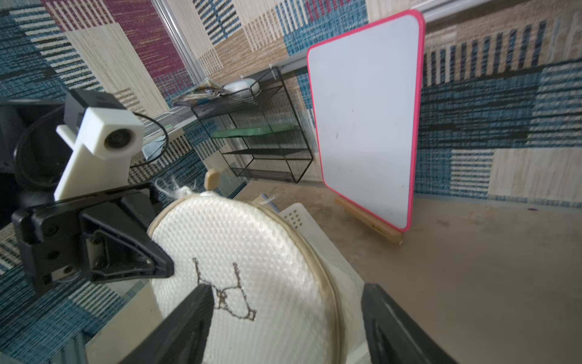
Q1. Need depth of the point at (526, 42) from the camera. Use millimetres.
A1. 326 mm.

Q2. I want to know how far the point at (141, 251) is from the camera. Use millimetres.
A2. 165 mm.

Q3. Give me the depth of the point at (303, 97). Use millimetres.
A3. 607 mm.

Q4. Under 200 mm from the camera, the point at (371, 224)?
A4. No.

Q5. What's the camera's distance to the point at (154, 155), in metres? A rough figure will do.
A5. 0.62 m.

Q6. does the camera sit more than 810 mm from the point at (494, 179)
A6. No.

